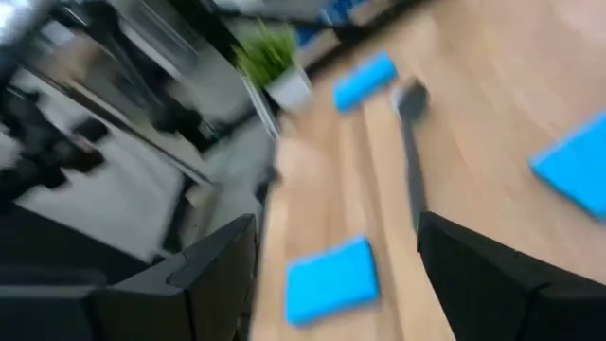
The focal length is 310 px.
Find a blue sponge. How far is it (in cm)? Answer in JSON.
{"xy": [331, 278], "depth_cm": 30.5}
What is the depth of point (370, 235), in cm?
32.2
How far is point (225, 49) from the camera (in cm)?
57.8
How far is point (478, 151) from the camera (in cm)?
29.6
